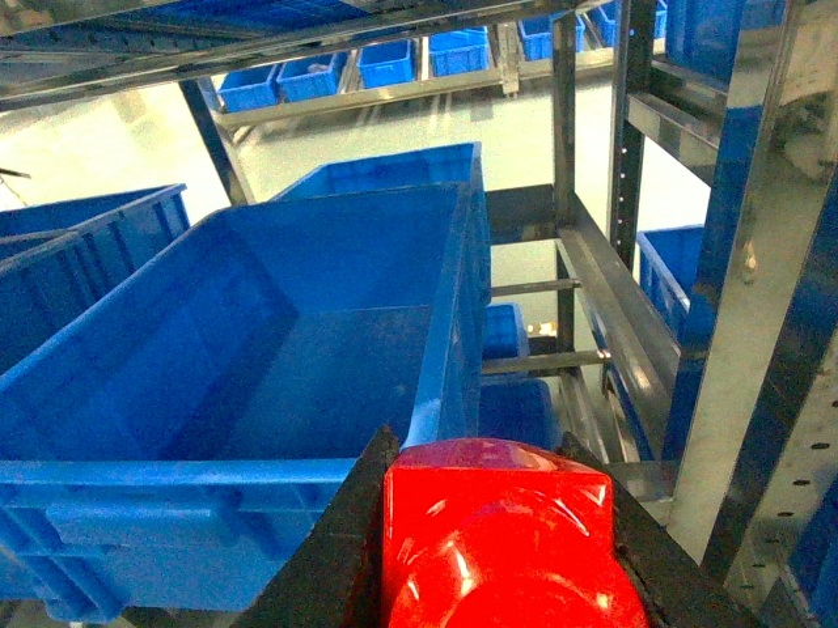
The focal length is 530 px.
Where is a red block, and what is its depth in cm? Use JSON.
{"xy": [504, 543], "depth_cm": 6.4}
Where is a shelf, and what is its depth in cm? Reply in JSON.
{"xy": [746, 301], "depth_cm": 28.1}
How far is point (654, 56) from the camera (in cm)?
88.6
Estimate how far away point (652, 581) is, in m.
0.064
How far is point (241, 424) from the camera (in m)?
0.555
